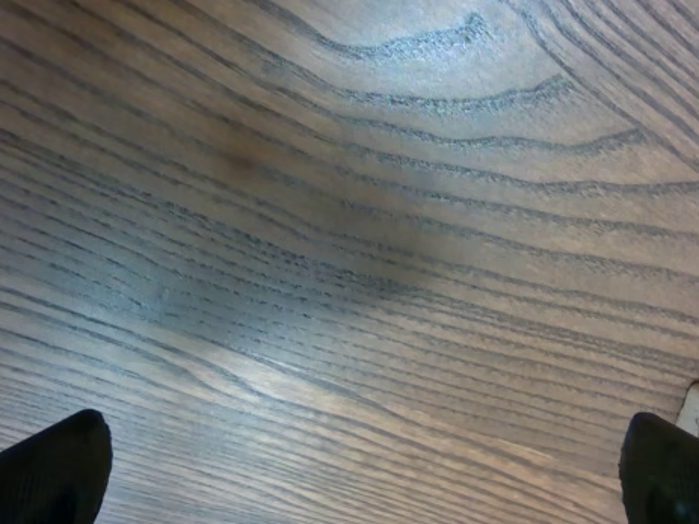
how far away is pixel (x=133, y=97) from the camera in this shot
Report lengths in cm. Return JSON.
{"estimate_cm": 12.5}

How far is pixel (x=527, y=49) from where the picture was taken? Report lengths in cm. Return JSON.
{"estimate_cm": 13.1}

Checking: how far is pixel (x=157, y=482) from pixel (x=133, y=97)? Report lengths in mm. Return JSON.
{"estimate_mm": 138}

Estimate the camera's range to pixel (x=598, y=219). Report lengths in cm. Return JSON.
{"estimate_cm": 15.7}

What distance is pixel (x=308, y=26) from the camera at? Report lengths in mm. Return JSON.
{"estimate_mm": 122}

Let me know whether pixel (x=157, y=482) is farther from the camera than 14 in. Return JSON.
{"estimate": false}

